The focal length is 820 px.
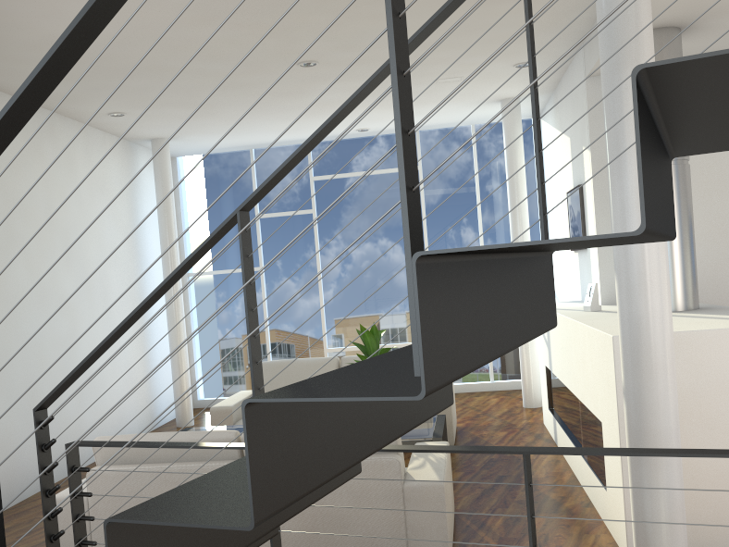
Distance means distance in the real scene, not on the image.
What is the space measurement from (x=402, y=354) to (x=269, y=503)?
17.4 inches

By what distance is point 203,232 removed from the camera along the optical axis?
7.79m

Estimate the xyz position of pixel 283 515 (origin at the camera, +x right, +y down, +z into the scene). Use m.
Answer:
(-0.16, 0.48, 1.60)

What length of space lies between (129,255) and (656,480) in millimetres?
5040

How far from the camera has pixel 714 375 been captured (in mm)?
3028

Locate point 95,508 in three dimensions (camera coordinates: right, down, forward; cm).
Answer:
(-109, 95, 323)

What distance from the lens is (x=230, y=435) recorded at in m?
3.23

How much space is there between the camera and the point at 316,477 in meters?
1.21

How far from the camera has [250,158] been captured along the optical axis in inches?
304

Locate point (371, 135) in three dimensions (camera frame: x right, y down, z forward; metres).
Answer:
(0.06, -1.26, 7.56)

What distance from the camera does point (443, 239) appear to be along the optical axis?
7.55 m

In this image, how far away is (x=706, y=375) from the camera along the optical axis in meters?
3.03

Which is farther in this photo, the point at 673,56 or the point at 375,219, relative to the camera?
the point at 375,219

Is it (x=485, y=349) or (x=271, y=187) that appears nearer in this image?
(x=485, y=349)

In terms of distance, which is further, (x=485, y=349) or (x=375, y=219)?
(x=375, y=219)

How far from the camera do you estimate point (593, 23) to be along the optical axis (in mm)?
4606

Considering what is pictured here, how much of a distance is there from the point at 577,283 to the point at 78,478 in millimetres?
4196

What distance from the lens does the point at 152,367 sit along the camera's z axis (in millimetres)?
6798

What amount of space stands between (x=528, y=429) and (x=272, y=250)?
10.4ft

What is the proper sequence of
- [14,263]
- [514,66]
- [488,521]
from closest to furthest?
1. [488,521]
2. [14,263]
3. [514,66]

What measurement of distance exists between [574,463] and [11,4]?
3472 millimetres

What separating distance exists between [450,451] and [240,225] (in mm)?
750

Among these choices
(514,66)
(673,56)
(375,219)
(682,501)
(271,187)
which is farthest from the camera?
(375,219)
